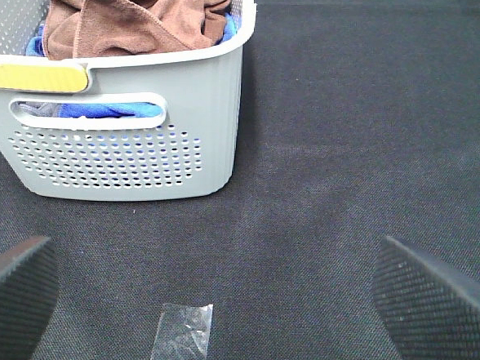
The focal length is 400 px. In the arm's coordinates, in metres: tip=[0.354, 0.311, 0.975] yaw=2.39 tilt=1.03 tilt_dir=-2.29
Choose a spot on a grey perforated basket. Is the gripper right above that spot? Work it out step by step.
Grey perforated basket: pixel (122, 153)
Spot straight below the gripper: below the picture
Error right in the picture ≈ -0.090 m
Error up in the picture ≈ 0.176 m
Picture right, in the arm's axes = (cos(yaw), sin(yaw)) = (cos(2.39), sin(2.39)) = (-0.731, 0.683)
Picture up, in the arm's axes = (-sin(yaw), cos(yaw)) = (-0.683, -0.731)
Move = error right × picture right + error up × picture up = -0.090 × (-0.731, 0.683) + 0.176 × (-0.683, -0.731) = (-0.054, -0.190) m
Goal = tip + move = (0.354, 0.311) + (-0.054, -0.190) = (0.300, 0.121) m
Distance to move = √((-0.054)² + (-0.190)²) = 0.198 m
Lined up (within 0.02 m)? 0.198 ≥ 0.02, so no
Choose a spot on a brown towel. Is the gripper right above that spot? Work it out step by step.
Brown towel: pixel (133, 17)
Spot straight below the gripper: below the picture
Error right in the picture ≈ -0.096 m
Error up in the picture ≈ 0.352 m
Picture right, in the arm's axes = (cos(yaw), sin(yaw)) = (cos(2.39), sin(2.39)) = (-0.731, 0.683)
Picture up, in the arm's axes = (-sin(yaw), cos(yaw)) = (-0.683, -0.731)
Move = error right × picture right + error up × picture up = -0.096 × (-0.731, 0.683) + 0.352 × (-0.683, -0.731) = (-0.170, -0.323) m
Goal = tip + move = (0.354, 0.311) + (-0.170, -0.323) = (0.184, -0.012) m
Distance to move = √((-0.170)² + (-0.323)²) = 0.365 m
Lined up (within 0.02 m)? 0.365 ≥ 0.02, so no
